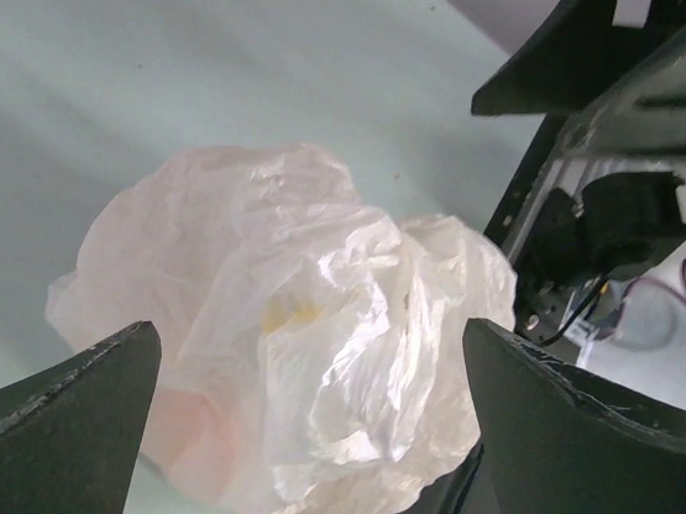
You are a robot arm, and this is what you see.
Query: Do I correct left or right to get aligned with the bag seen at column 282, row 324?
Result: left
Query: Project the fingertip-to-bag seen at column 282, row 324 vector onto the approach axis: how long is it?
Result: 4.2 cm
